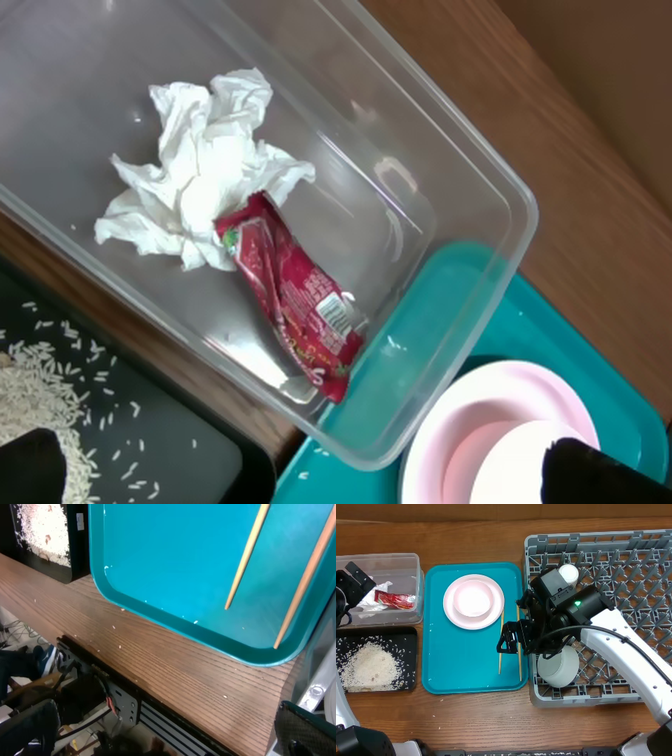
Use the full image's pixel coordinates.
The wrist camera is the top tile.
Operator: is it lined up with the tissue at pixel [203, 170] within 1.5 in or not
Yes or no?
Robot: no
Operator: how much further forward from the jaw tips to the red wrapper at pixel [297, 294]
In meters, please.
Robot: 0.203
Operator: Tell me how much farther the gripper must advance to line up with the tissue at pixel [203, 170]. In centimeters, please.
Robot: 20.0
